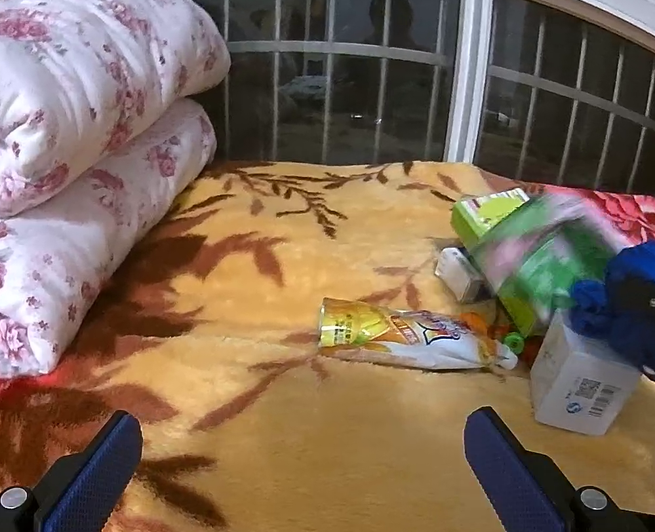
is pixel (183, 384) behind pixel (108, 30) depth-wise
nope
Check which of pixel (296, 130) and pixel (288, 227) is farther from the camera.
pixel (296, 130)
How far are pixel (404, 277) and pixel (296, 130) from each other, in metres?
0.553
Does pixel (404, 277) fall at a range of less than 0.2 m from the camera?
nope
Quick one: depth of pixel (325, 468), in metres?
0.196
Along the viewing direction, how far away is pixel (361, 259), in metres?
0.419
Find the real distance, not the image one, between pixel (361, 259) and pixel (108, 30). Give it in metres.
0.357
what's the real distance pixel (288, 227) to pixel (325, 468)
Give it in metres.
0.296
